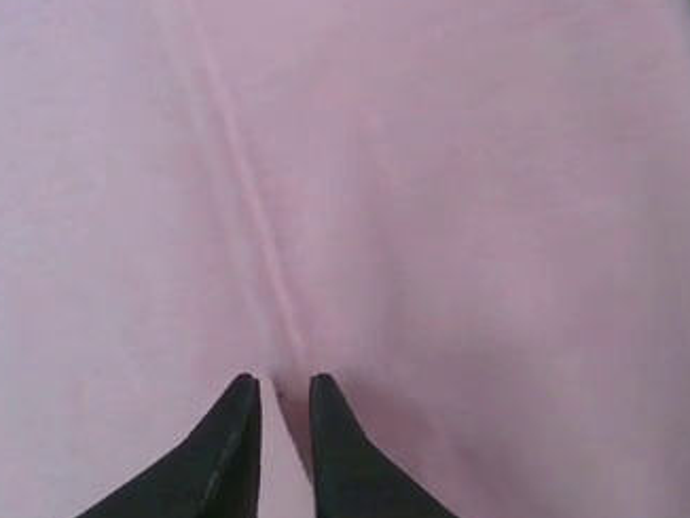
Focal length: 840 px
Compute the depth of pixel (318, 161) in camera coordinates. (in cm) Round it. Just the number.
16
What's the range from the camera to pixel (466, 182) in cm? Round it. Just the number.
15
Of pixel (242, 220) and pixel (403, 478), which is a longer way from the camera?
pixel (242, 220)
